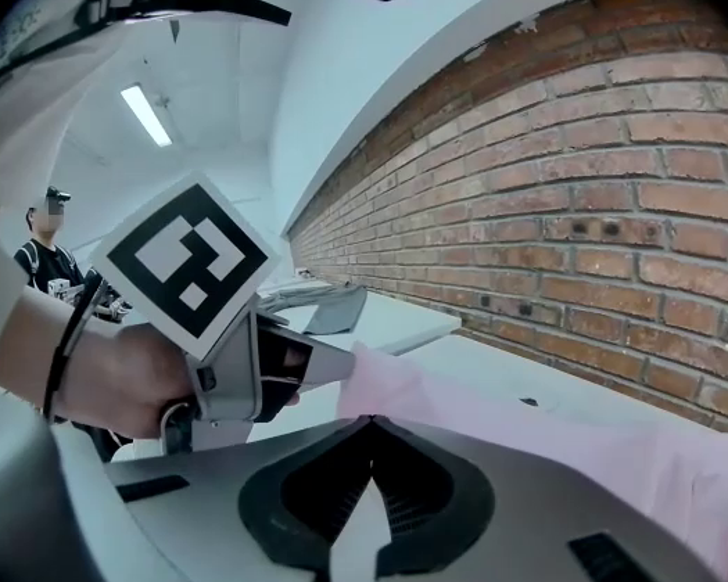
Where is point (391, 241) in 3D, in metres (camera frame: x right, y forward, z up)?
(0.106, 0.803, 0.192)

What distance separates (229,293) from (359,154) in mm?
1019

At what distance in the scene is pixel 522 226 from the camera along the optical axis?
14.57 inches

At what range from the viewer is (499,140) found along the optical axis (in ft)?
1.191

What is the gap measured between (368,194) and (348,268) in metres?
0.458

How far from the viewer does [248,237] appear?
92mm

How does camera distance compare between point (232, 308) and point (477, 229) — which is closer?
point (232, 308)

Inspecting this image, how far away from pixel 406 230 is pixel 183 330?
0.717m

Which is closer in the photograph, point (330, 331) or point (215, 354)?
point (215, 354)

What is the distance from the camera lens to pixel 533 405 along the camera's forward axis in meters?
0.167

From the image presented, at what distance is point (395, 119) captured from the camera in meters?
0.634

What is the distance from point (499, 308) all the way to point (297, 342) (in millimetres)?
490

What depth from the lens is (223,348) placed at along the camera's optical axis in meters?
0.082

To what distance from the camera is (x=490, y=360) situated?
271mm

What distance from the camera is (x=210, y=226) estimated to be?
79mm

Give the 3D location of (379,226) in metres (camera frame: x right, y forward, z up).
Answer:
(0.063, 0.864, 0.271)

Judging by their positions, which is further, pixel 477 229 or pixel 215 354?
pixel 477 229
